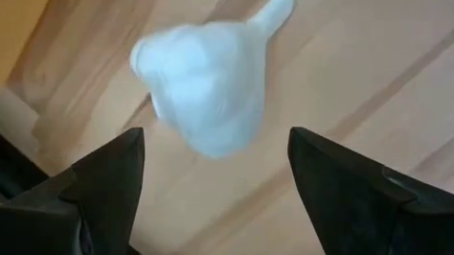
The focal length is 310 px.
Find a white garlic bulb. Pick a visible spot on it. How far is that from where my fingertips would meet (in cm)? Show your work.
Where the fingertips would meet: pixel (216, 144), depth ≈ 11.0 cm
White garlic bulb: pixel (209, 86), depth ≈ 10.8 cm
Forward = object depth − fingertip depth = 10.8 − 11.0 = -0.2 cm
Right of the fingertips ≈ -0.3 cm
Down from the fingertips ≈ -2.0 cm
Total distance = √(forward² + right² + down²) = √((-0.2)² + (-0.3)² + (-2.0)²) = 2.0 cm
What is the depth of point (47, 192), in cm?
6.3
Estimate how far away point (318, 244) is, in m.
0.172
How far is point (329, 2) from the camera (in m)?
0.139
